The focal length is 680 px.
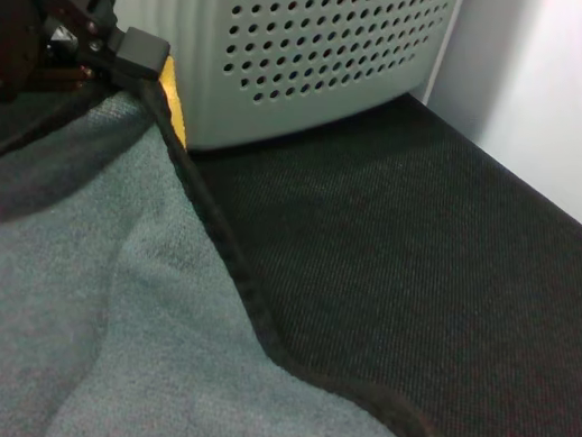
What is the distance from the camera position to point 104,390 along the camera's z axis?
0.245 meters

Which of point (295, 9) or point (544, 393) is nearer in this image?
point (544, 393)

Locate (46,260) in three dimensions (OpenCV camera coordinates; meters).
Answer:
(-0.099, 0.017, 0.280)

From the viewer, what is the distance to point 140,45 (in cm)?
27.2

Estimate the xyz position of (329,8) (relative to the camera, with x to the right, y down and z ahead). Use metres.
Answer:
(0.019, -0.104, 0.336)

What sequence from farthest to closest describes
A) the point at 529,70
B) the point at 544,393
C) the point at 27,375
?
the point at 529,70 → the point at 544,393 → the point at 27,375

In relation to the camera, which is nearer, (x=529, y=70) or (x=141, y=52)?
(x=141, y=52)

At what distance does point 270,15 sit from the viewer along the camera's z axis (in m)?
0.317

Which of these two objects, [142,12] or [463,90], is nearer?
[142,12]

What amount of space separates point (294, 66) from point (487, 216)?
132mm

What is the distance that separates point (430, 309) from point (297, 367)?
0.243ft

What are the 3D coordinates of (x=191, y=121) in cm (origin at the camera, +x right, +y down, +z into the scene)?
(-5.0, -4.8, 34.1)

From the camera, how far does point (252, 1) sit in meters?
0.306

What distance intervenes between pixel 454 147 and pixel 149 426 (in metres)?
0.259

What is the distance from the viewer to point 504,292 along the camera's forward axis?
323mm

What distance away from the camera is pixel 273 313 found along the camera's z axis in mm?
286

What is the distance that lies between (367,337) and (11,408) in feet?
0.448

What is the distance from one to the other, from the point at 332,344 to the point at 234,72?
14.0 cm

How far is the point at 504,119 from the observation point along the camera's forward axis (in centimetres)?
44.8

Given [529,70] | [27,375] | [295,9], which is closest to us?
[27,375]

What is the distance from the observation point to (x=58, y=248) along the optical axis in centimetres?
28.4

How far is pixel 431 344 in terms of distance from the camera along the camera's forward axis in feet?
0.949

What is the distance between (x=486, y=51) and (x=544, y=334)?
21.5 cm
